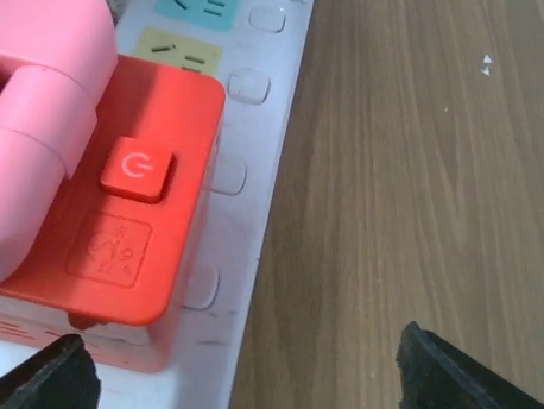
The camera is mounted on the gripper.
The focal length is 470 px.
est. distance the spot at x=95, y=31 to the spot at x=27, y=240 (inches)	1.6
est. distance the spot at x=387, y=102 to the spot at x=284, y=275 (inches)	4.3
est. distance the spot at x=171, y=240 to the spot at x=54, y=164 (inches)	1.0
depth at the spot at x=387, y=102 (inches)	9.4
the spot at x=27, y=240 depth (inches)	2.9
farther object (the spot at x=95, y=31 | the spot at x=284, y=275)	spot at x=284, y=275
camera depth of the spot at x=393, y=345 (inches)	7.2
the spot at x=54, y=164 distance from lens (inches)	3.0
